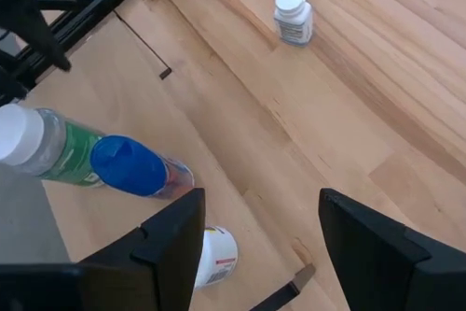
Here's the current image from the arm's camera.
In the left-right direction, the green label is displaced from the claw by 16.9 cm left.
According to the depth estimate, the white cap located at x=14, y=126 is 25.5 cm from the camera.
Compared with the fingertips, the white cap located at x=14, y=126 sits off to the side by 20.1 cm left.
